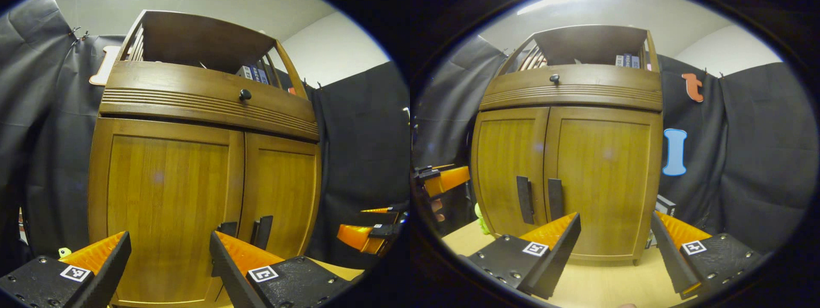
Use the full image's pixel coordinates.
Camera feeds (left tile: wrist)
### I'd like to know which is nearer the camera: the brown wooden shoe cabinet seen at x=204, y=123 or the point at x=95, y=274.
the point at x=95, y=274

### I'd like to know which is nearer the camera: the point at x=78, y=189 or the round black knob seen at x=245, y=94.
the round black knob seen at x=245, y=94

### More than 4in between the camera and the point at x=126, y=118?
yes

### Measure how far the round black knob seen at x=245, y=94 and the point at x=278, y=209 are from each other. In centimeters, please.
about 27.3cm

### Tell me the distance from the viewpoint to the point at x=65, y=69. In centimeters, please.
about 47.1cm

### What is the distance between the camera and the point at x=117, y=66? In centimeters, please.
about 25.7cm

